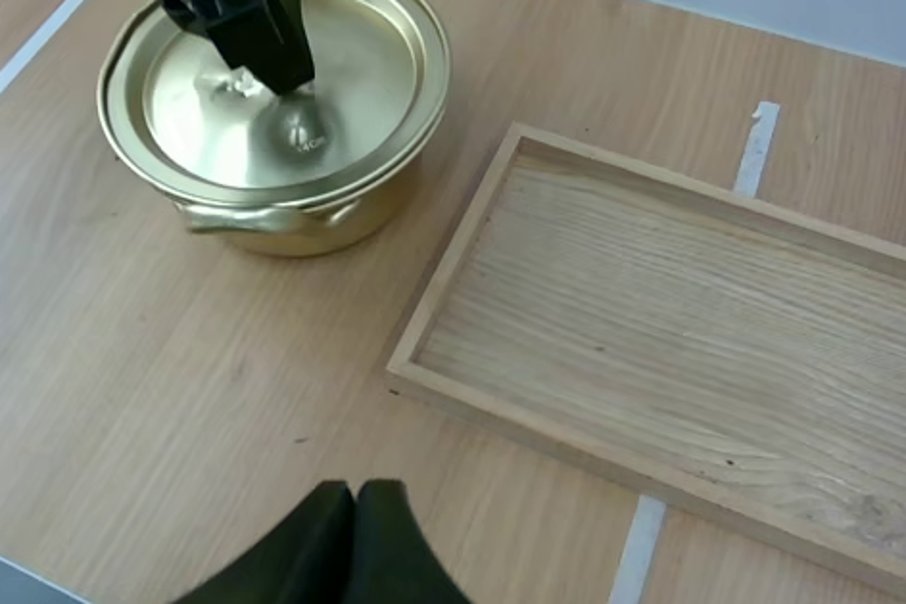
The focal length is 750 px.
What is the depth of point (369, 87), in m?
0.356
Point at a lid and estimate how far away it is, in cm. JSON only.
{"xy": [196, 127], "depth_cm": 34.7}
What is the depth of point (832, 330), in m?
0.360
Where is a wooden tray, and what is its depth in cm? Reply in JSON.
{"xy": [793, 376], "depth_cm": 35.0}
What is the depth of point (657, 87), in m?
0.445
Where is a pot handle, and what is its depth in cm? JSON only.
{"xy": [204, 219], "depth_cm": 30.1}
